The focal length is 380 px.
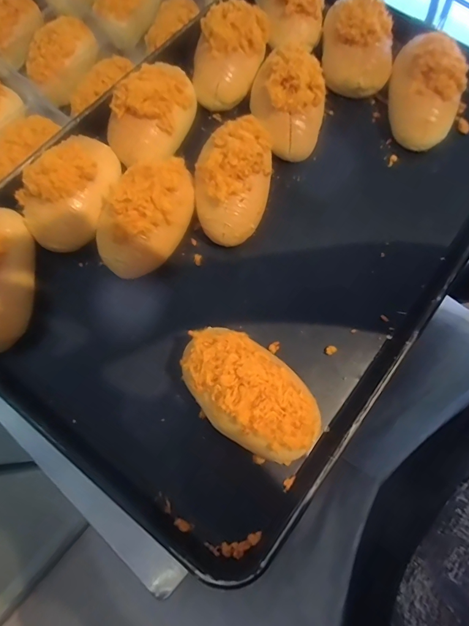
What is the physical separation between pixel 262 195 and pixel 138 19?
36.6 centimetres

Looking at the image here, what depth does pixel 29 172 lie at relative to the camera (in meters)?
0.330

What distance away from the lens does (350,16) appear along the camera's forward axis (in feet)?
1.342

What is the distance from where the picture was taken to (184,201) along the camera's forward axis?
36.1 centimetres

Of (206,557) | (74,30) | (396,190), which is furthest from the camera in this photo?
(74,30)

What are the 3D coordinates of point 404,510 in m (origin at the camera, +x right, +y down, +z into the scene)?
(0.168, 0.195, 0.372)

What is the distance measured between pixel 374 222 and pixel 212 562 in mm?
350

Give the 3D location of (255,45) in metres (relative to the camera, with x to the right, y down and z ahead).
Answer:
(0.023, -0.294, 0.414)

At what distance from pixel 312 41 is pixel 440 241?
285 millimetres

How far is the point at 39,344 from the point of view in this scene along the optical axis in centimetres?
35.4

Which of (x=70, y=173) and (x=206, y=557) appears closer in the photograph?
(x=206, y=557)

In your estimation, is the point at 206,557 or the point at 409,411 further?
the point at 409,411

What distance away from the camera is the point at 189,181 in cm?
37.0

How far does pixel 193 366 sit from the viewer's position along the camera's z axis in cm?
30.4

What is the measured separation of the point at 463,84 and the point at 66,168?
1.328ft

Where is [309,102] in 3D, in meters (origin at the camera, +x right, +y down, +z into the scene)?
(0.078, -0.219, 0.392)

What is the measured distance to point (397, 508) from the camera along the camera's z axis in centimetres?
37.5

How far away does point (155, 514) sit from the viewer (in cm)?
30.0

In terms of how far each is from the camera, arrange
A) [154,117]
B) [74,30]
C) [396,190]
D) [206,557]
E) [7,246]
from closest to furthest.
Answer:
[206,557] → [7,246] → [154,117] → [396,190] → [74,30]

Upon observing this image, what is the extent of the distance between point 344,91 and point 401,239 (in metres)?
0.195

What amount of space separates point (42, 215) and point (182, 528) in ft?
0.966

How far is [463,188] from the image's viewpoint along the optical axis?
411 millimetres

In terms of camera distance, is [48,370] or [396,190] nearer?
[48,370]
